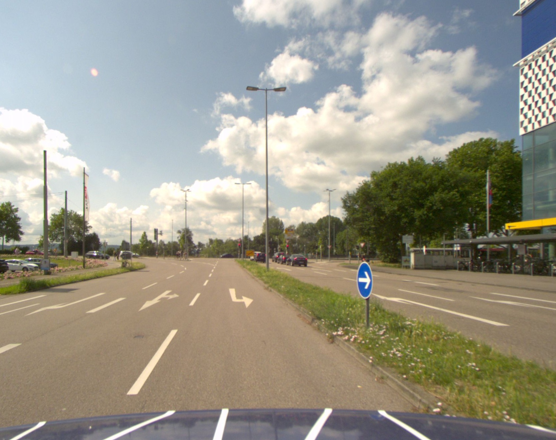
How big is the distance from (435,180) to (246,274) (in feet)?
65.6

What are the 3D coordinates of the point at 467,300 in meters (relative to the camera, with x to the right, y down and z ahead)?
(6.61, 2.96, 12.06)

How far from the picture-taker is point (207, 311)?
844 cm

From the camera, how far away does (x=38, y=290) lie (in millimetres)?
13384

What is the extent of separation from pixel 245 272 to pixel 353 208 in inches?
684

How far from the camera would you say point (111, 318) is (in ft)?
24.5

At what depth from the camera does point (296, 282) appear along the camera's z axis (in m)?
15.0

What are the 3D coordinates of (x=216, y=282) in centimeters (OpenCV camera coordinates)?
(-358, 358, 1671)

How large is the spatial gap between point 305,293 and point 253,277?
8817 millimetres

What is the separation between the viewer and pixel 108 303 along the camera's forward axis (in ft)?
32.2

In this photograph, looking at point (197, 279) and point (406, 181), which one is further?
point (406, 181)

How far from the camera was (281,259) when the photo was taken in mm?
42859

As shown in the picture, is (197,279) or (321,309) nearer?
(321,309)

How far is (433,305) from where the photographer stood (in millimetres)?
10247

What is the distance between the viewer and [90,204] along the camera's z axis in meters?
30.7

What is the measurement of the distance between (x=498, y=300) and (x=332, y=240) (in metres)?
50.9

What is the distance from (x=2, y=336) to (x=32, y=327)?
0.77 m

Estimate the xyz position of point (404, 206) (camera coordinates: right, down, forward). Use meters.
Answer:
(11.80, -1.12, 32.84)

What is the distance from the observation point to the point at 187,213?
6183 centimetres

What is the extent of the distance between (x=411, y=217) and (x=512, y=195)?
107 feet

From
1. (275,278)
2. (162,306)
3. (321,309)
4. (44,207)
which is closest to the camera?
(321,309)

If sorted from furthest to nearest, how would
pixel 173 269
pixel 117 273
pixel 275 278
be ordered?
1. pixel 173 269
2. pixel 117 273
3. pixel 275 278
